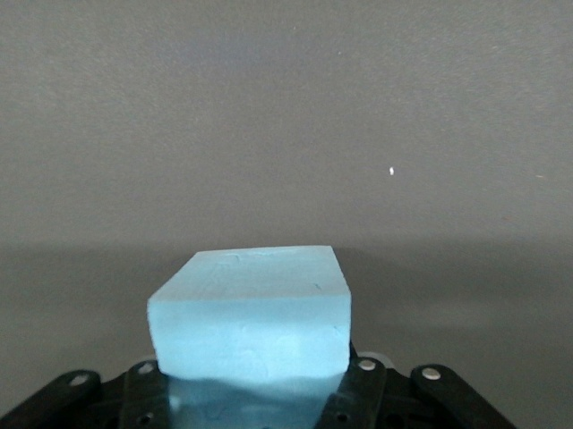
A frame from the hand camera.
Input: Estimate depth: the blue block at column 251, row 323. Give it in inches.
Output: 4 inches
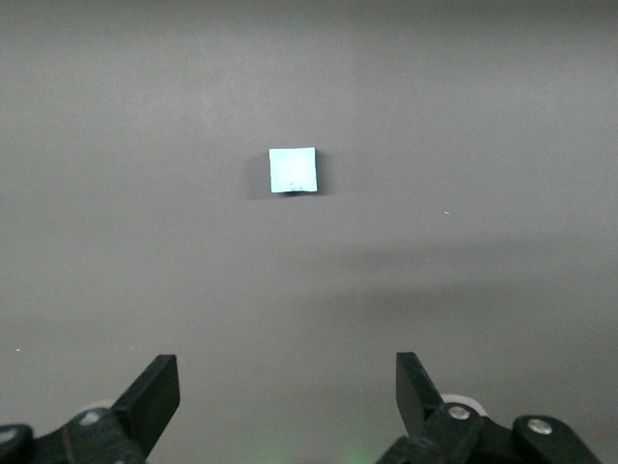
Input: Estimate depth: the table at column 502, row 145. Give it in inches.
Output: 22 inches
